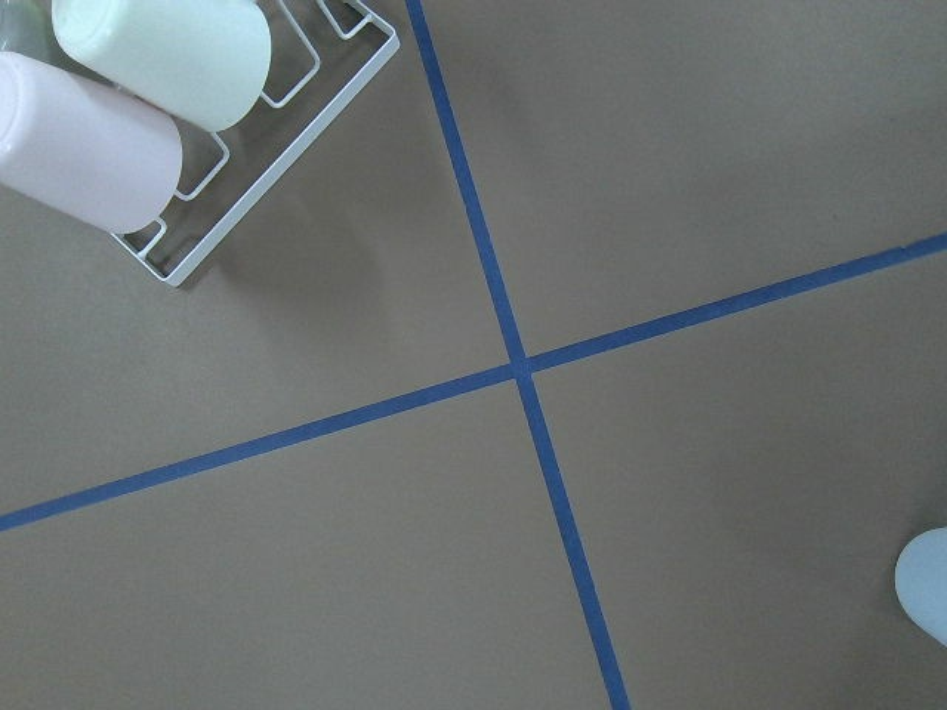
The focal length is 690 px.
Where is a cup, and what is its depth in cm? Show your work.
Location: (193, 55)
Edge pixels: (86, 65), (268, 65)
Size in pixels = 268 - 86 = 182 px
Real size: about 8.8 cm
Depth = focal length * real size / size in pixels = 690 * 8.8 / 182 = 33.4 cm
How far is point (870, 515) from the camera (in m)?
0.38
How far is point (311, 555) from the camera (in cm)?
41.6
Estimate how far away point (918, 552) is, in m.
0.35
